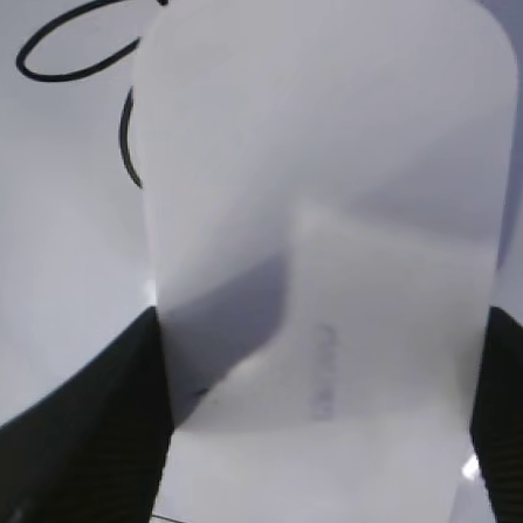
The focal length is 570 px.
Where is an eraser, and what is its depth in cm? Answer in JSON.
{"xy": [324, 195], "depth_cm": 9.5}
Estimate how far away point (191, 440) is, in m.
0.117
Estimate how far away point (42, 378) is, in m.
0.211
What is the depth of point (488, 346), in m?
0.102
